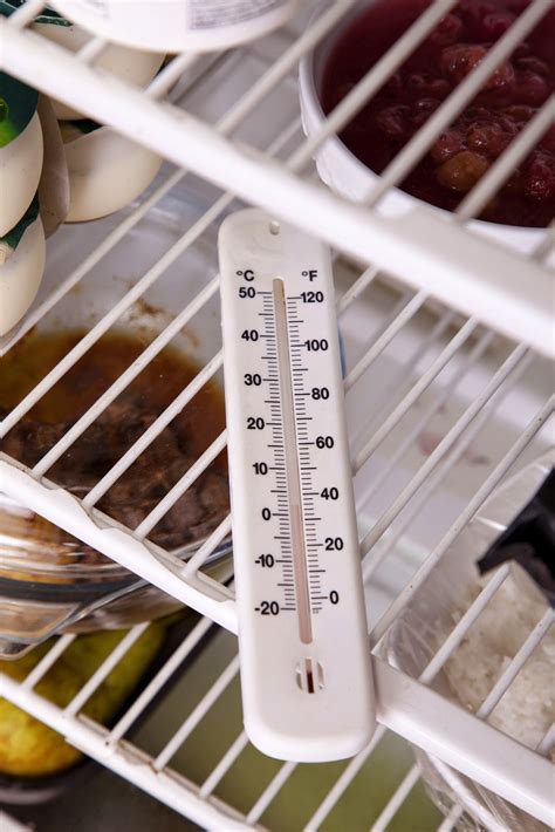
How long is the white plastic thermometer near (289, 495) please? Roughly is fine. -> 190 millimetres
What's the minimum gripper opening that fits around the white plastic thermometer near (289, 495)? Roughly is fine. -> 41 millimetres
